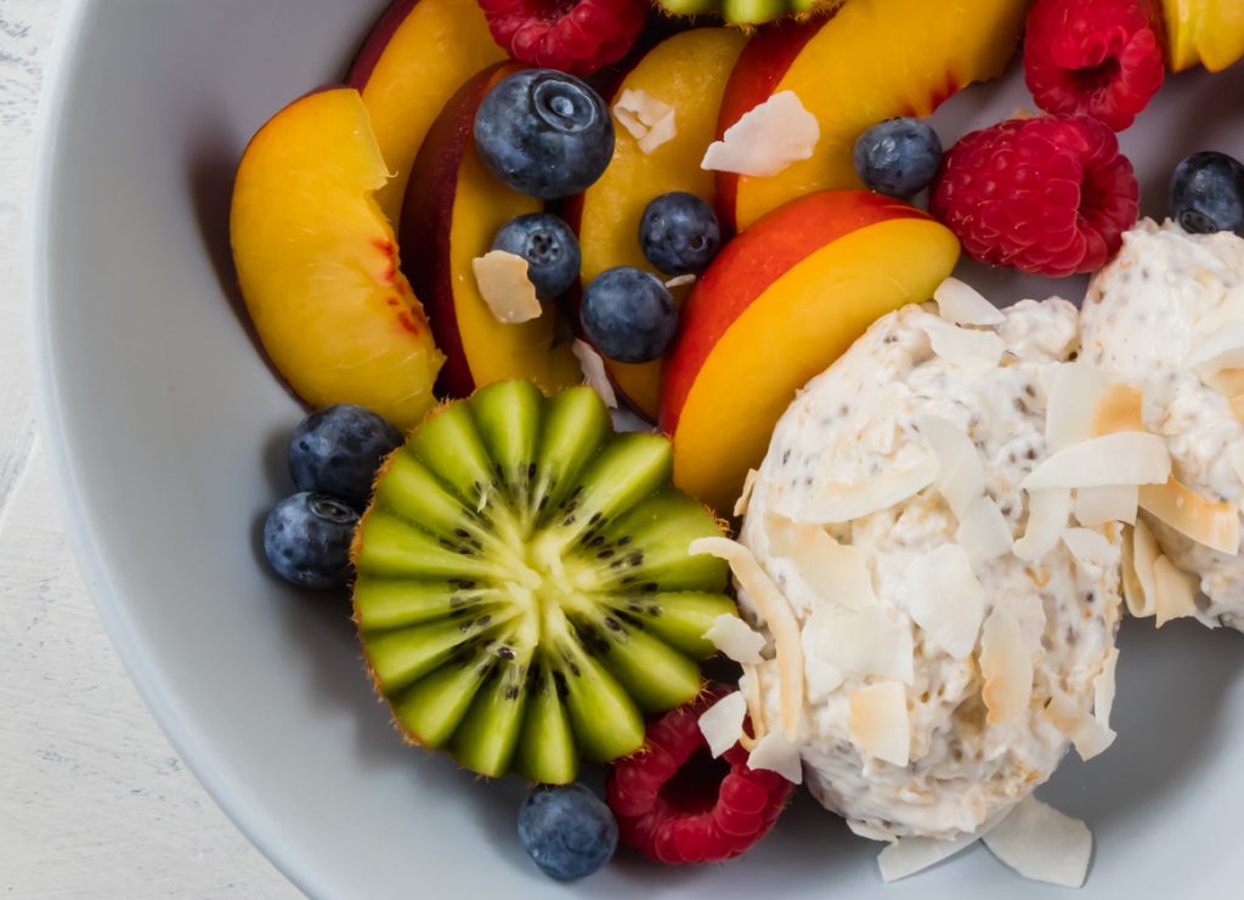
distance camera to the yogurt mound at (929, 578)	20.7 cm.
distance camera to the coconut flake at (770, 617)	21.7 cm.
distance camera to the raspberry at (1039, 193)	22.5 cm.
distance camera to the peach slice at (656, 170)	24.3 cm.
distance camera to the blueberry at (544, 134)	22.4 cm.
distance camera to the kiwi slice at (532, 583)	22.1 cm.
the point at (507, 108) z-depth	22.4 cm.
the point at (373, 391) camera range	23.1 cm.
